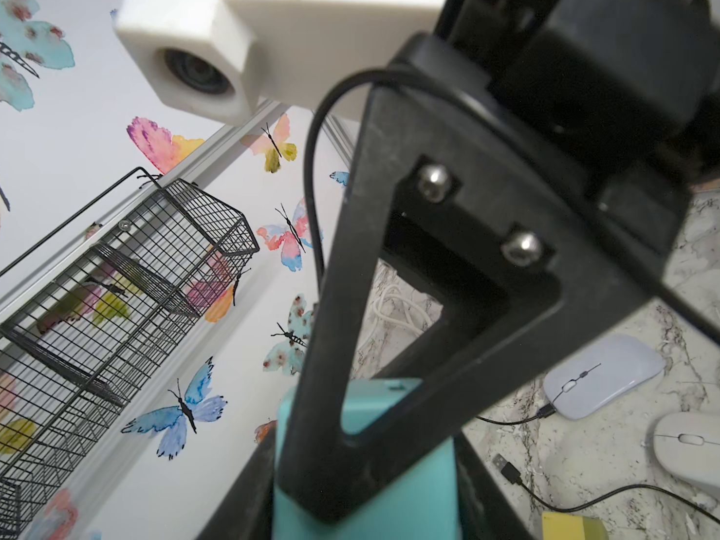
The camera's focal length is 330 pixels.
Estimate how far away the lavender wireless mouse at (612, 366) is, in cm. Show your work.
True span: about 11.7 cm
Edge pixels: (550, 402), (648, 346)
Span in the image = sqrt((648 - 550)^2 + (402 - 346)^2) = 113 px
Distance from the camera = focal length * true span / span in the image = 330 * 11.7 / 113 = 34.2 cm
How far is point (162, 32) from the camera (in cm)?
7.5
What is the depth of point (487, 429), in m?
0.384
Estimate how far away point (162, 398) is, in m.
0.483
